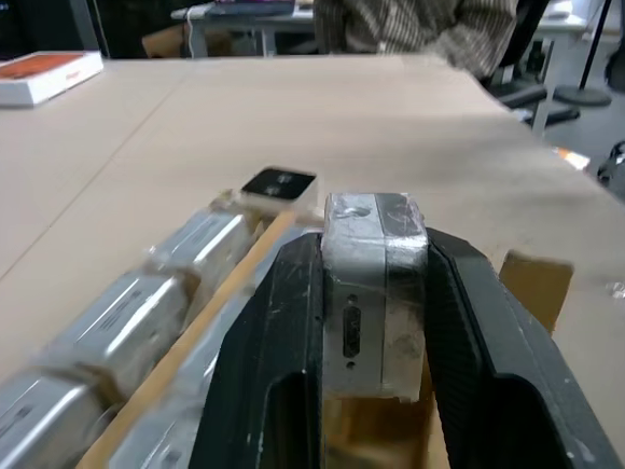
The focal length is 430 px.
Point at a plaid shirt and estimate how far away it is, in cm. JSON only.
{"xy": [445, 4], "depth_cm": 95.8}
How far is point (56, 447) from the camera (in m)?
0.11
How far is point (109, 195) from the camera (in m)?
0.31
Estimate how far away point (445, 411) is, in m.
0.07
